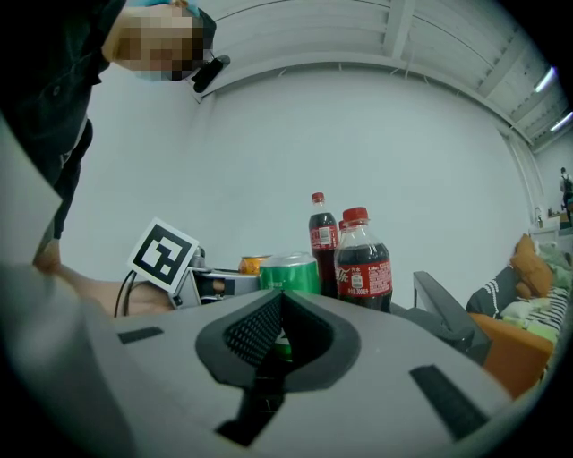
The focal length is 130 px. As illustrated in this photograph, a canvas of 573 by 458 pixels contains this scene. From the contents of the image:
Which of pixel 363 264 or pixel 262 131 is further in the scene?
pixel 262 131

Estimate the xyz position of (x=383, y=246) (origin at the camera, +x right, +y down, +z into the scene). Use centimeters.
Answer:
(10.0, 2.1, 11.9)

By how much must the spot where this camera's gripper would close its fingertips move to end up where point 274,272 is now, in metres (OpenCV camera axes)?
(-0.003, -0.010, 0.013)

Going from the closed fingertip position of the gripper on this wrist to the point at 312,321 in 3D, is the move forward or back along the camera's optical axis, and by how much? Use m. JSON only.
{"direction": "back", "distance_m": 0.037}

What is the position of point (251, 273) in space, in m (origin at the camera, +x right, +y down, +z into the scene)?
(-0.049, 0.069, 0.186)

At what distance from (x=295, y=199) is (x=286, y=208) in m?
0.07

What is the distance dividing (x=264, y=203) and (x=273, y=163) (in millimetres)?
249

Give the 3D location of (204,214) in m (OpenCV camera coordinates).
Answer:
(-0.499, -0.072, 0.764)

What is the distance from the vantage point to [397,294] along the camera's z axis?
1.660ft

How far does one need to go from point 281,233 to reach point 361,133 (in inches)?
30.12

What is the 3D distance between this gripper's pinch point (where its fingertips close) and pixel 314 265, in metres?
0.05

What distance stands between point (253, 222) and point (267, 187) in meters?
0.20

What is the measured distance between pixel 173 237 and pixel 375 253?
0.692 feet

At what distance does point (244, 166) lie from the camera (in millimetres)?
771

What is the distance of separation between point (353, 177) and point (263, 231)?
1.781 ft

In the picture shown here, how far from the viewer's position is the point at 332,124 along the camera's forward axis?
71.0 cm

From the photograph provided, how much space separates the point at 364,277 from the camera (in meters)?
0.11

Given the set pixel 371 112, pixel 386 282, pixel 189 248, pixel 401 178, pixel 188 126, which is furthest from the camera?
pixel 188 126

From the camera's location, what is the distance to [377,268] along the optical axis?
0.350ft

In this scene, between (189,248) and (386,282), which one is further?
(189,248)

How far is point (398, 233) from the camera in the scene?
550 mm

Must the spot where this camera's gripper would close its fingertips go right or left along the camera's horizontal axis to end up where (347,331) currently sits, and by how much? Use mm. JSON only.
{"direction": "right", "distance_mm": 36}

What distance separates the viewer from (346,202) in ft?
2.06

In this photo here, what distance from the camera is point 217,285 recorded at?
0.15 meters

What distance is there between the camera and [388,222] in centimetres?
57.1

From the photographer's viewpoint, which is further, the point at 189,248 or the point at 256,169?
the point at 256,169

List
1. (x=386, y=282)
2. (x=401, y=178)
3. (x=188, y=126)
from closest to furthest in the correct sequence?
1. (x=386, y=282)
2. (x=401, y=178)
3. (x=188, y=126)
